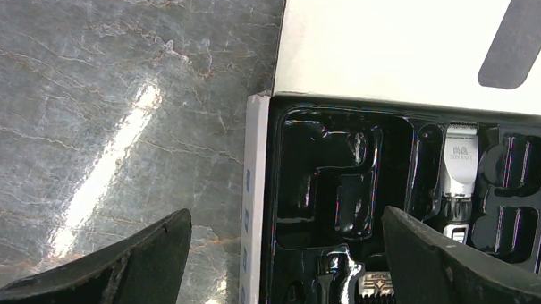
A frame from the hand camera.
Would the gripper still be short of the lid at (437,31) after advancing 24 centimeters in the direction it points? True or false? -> false
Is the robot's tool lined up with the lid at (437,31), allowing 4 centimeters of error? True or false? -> false
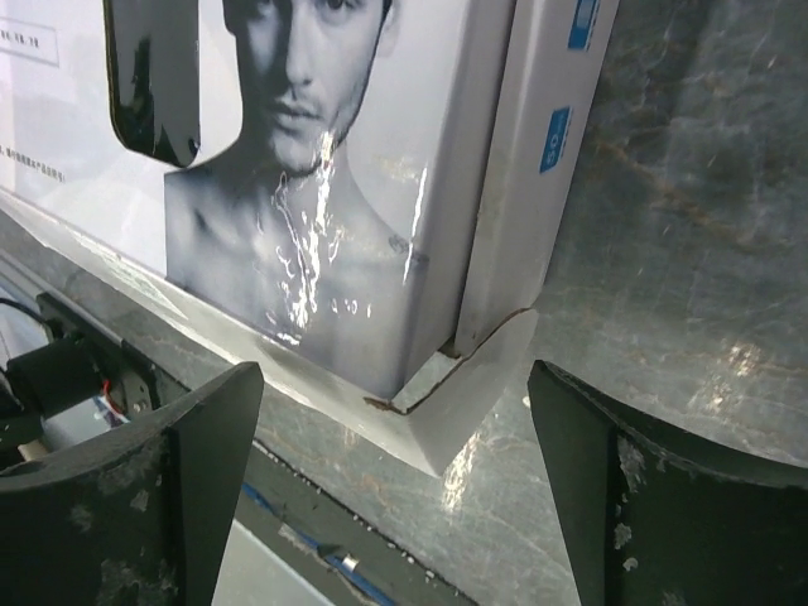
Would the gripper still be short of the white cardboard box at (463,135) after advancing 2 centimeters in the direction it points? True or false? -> false
